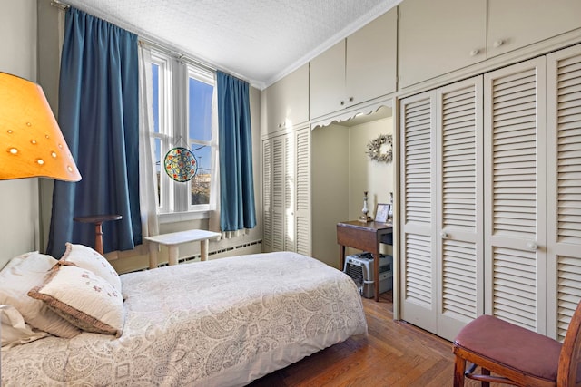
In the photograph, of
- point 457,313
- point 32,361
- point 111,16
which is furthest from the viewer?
point 111,16

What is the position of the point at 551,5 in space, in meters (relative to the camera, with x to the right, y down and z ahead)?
(1.44, -1.04, 1.44)

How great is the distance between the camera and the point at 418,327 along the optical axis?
6.90ft

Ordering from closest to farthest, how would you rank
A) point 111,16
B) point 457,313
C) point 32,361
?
point 32,361 → point 457,313 → point 111,16

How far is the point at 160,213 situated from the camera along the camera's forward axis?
2.89 m

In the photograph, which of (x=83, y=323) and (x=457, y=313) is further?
(x=457, y=313)

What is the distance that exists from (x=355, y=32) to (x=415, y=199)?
1696mm

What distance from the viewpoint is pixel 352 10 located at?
233 centimetres

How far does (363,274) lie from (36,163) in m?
2.74

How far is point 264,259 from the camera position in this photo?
216 centimetres

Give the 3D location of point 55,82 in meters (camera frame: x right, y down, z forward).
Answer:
(-1.98, -0.94, 2.20)

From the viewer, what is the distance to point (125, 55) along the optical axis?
2527 mm

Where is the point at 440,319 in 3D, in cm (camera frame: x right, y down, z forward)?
(113, 95, 196)

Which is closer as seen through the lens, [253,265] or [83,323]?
[83,323]

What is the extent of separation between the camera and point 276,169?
364 centimetres

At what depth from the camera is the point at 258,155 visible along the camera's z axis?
3.88 meters

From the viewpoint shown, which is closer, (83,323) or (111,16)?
(83,323)

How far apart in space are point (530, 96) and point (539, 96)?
0.05 metres

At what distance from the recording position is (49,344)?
102 centimetres

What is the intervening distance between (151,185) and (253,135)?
163 cm

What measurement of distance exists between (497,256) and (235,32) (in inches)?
115

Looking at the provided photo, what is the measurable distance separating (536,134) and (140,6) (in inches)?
123

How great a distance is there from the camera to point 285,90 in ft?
11.3
